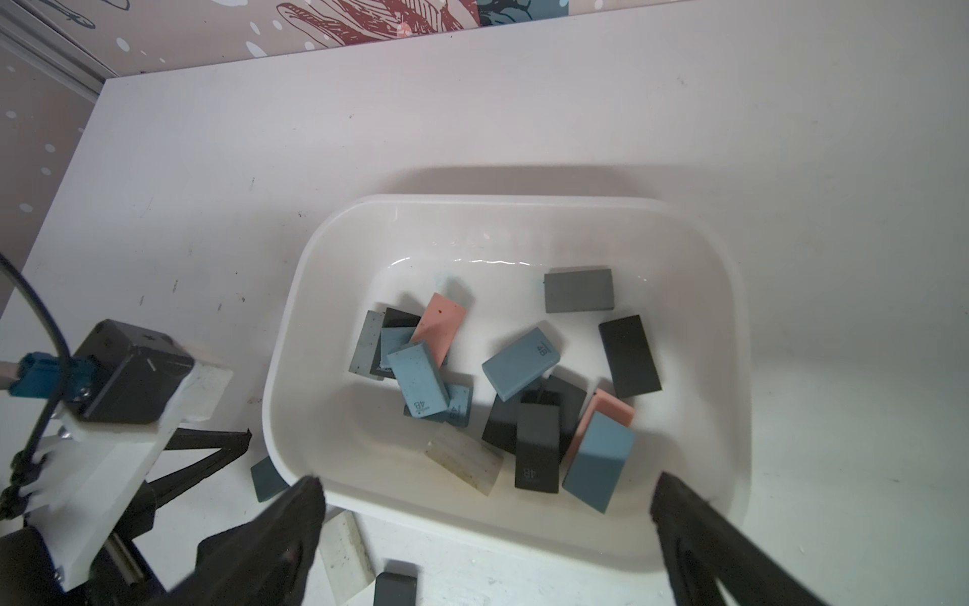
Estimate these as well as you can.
If someone wants the gripper to touch the teal eraser near (268, 478), which way, left or right, should they move it in the camera's view?
A. left
B. right
A.
Would it be wrong to say the teal eraser near (268, 478) is in the right half of the picture?
A. yes
B. no
A.
